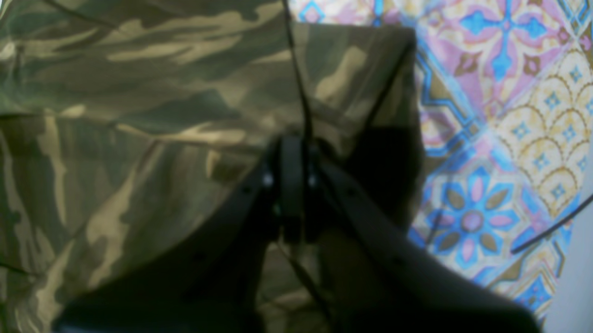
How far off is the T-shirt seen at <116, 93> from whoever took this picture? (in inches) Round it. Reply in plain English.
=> About 6 in.
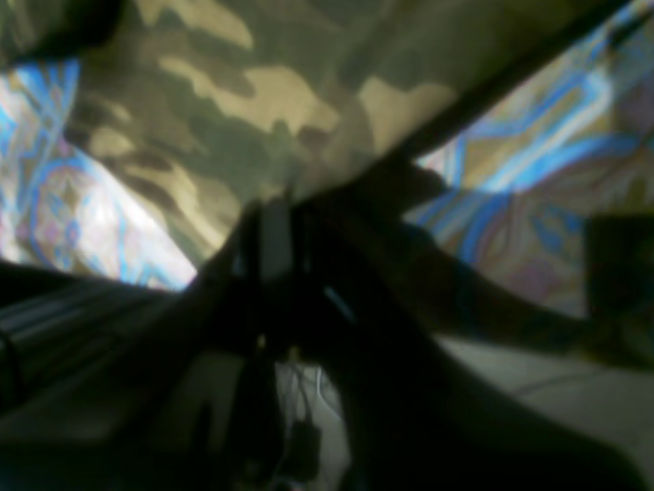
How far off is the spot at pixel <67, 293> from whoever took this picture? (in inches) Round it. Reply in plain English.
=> About 12 in.
